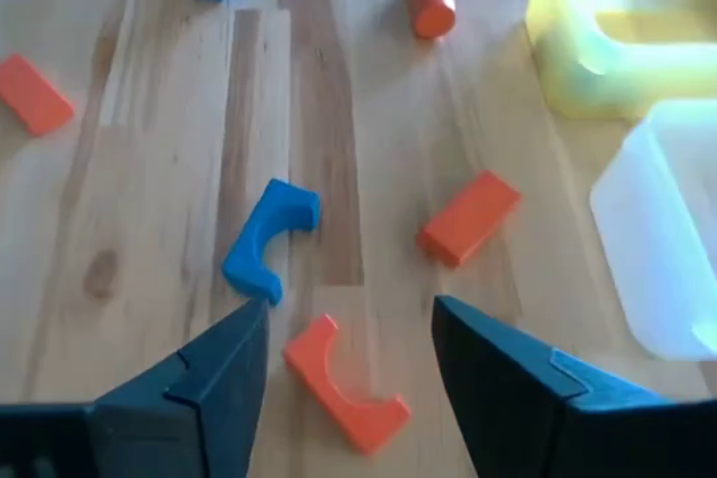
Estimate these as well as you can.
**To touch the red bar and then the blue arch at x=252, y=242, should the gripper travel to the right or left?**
left

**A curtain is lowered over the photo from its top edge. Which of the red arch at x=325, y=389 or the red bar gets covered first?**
the red bar

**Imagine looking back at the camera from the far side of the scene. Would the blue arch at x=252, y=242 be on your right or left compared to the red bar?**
right

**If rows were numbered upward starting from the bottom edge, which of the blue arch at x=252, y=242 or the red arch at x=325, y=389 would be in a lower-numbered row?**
the red arch

